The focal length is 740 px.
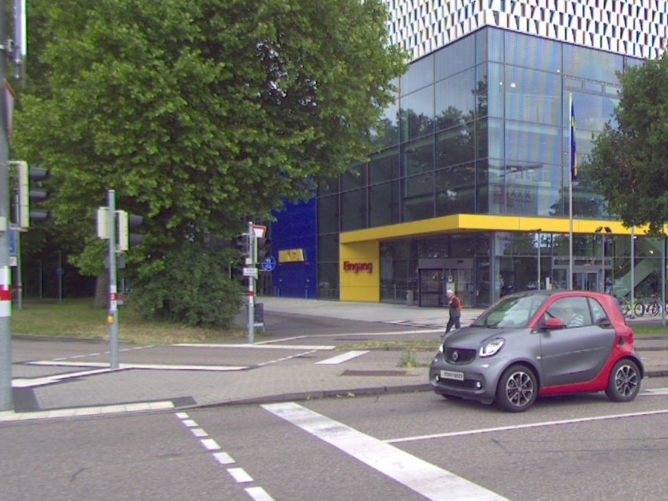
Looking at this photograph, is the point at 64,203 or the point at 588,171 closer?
the point at 64,203

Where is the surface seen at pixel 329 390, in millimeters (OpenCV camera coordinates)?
(-49, 1971, 10795)

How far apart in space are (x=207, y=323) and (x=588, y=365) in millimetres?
19436

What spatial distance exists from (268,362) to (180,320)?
11.4m

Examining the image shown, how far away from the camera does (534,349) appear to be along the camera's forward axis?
9.12 meters

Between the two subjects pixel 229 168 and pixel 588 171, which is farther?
pixel 588 171

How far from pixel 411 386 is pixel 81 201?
18068 mm

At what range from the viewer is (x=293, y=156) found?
27.4m

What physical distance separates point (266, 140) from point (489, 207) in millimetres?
17081

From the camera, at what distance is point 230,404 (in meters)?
10.1

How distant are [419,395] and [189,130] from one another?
1572 cm

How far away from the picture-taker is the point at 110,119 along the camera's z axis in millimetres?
23903

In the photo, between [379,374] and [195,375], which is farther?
[195,375]

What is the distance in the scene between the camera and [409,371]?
42.5 feet

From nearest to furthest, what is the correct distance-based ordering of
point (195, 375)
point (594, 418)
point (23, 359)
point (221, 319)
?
point (594, 418) → point (195, 375) → point (23, 359) → point (221, 319)

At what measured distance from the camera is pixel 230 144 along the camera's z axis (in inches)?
967

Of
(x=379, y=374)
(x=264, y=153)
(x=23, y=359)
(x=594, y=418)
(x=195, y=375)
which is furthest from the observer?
(x=264, y=153)

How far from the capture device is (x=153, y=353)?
730 inches

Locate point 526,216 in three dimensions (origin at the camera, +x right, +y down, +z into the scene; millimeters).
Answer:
(11039, -1925, 41453)

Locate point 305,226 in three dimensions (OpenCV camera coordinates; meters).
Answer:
(-2.26, -1.94, 63.75)

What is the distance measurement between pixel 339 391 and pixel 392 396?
0.86 meters

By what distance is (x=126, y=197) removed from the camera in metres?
27.2

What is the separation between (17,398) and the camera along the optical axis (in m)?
11.0
